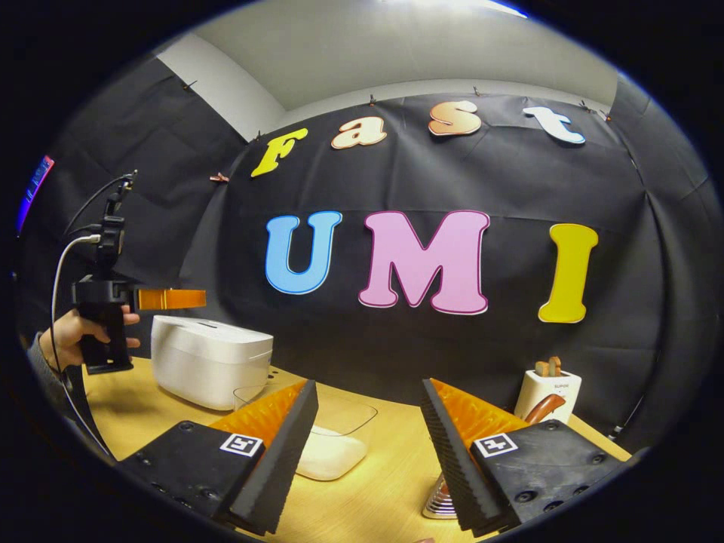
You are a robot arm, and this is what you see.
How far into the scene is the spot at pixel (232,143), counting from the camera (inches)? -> I'd say 43.4 in.
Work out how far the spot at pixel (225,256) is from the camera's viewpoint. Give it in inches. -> About 36.2 in from the camera.
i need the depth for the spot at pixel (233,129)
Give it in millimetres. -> Its depth is about 1089 mm.
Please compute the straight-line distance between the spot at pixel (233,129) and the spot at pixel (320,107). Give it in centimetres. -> I get 99.2 cm.
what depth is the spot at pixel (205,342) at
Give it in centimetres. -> I'd say 35.8 cm.
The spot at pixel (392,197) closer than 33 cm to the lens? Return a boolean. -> False
